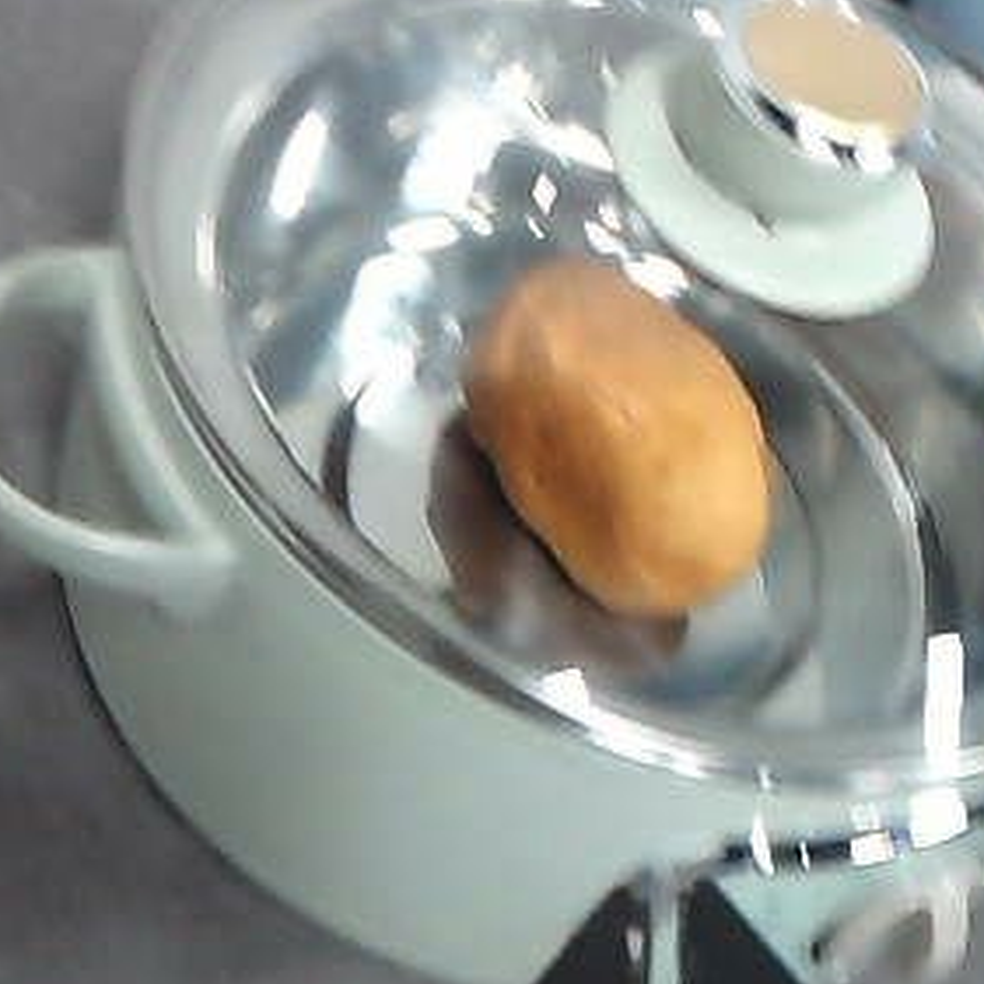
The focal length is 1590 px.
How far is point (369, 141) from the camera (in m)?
0.381
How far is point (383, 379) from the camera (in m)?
0.413
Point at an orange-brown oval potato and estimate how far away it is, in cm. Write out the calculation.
Pixel: (621, 435)
Opposite edges: (512, 289), (731, 580)
Apparent size = sqrt((731 - 512)^2 + (580 - 289)^2) = 364 px
Physical size: about 8.6 cm
Depth = focal length * physical size / apparent size = 1590 * 8.6 / 364 = 37.6 cm
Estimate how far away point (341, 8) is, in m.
0.357
